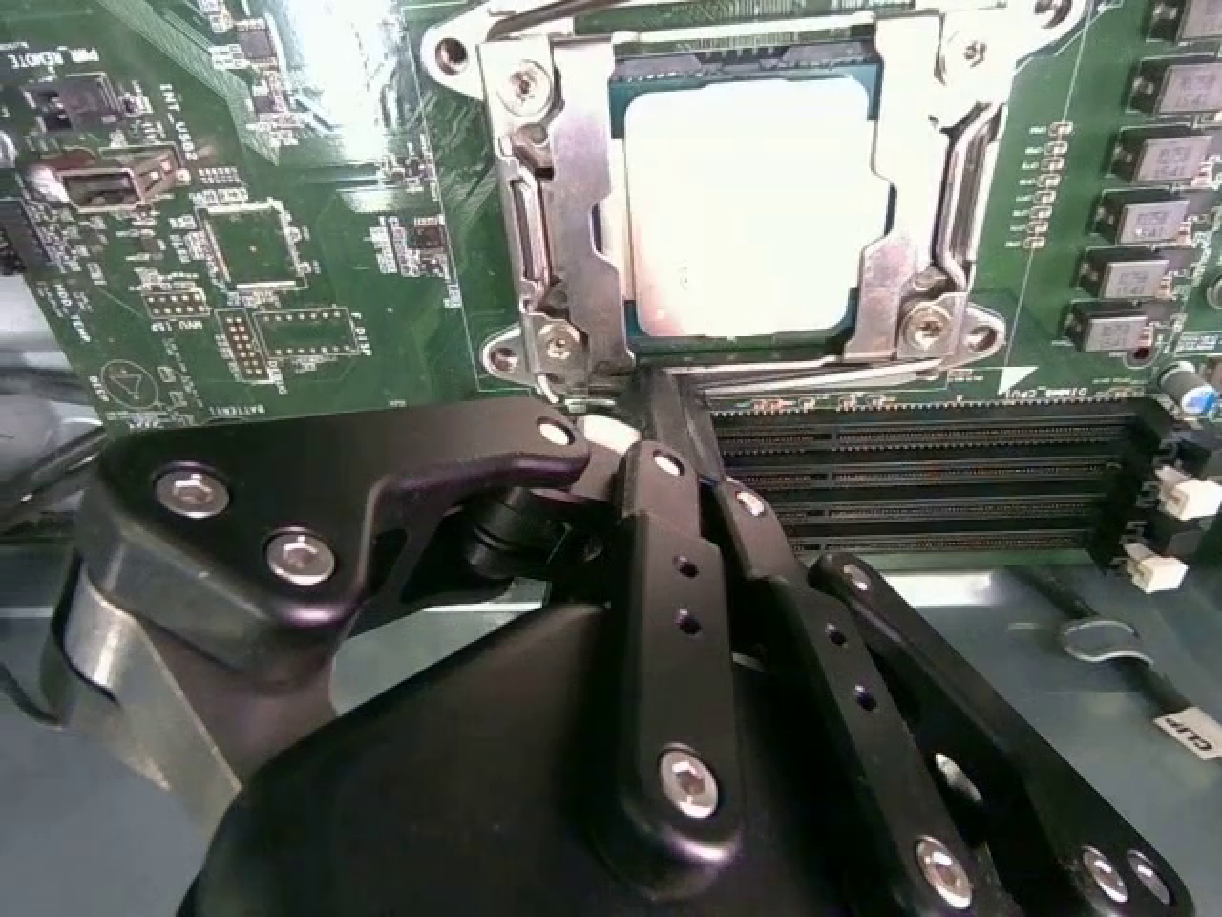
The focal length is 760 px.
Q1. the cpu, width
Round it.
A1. 4 centimetres.

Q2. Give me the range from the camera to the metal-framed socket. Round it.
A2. 14 centimetres.

